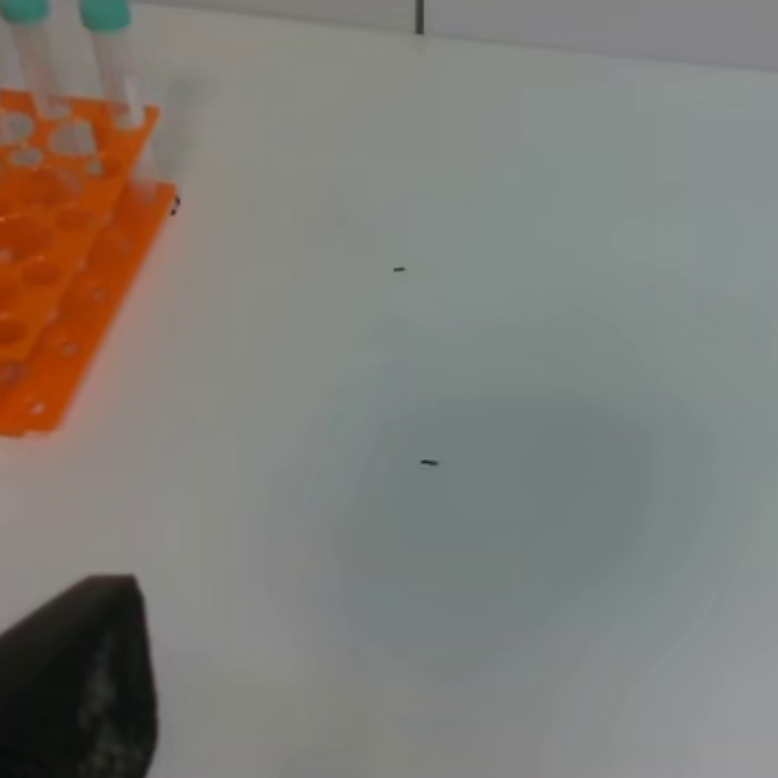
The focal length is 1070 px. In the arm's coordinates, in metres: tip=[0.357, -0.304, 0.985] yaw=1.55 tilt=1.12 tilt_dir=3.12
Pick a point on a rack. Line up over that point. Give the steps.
Rack: pixel (31, 283)
Spot straight below the gripper: below the image
Error right in the image ≈ -0.211 m
Error up in the image ≈ 0.282 m
Image right, in the arm's axes = (cos(yaw), sin(yaw)) = (cos(1.55), sin(1.55)) = (0.021, 1.000)
Image up, in the arm's axes = (-sin(yaw), cos(yaw)) = (-1.000, 0.021)
Move = error right * image right + error up * image up = -0.211 * (0.021, 1.000) + 0.282 * (-1.000, 0.021) = (-0.286, -0.205) m
Target = tip + move = (0.357, -0.304) + (-0.286, -0.205) = (0.071, -0.509) m
Length of the move = sqrt((-0.286)^2 + (-0.205)^2) = 0.352 m
Lined up before moving (within 0.02 m)? 0.352 >= 0.02, so no
